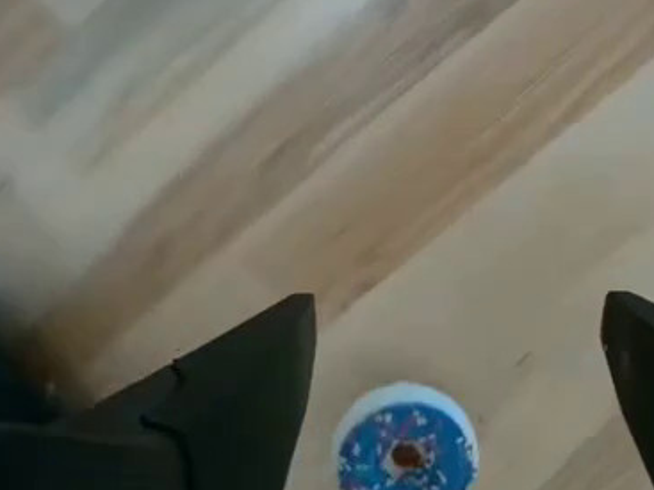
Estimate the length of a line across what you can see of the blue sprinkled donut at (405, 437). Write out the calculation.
True size ≈ 5.3 cm
Opposite edges: (337, 453), (476, 453)
Apparent size = 476 - 337 = 139 px
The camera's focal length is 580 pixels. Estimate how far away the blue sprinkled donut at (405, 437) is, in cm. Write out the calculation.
Depth = focal length * true size / apparent size = 580 * 5.3 / 139 = 22.1 cm
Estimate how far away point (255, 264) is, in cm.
21.2
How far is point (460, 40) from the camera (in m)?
0.209
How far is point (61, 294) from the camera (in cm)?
20.7
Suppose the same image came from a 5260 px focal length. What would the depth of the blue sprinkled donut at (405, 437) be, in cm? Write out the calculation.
Depth = focal length * true size / apparent size = 5260 * 5.3 / 139 = 200.6 cm
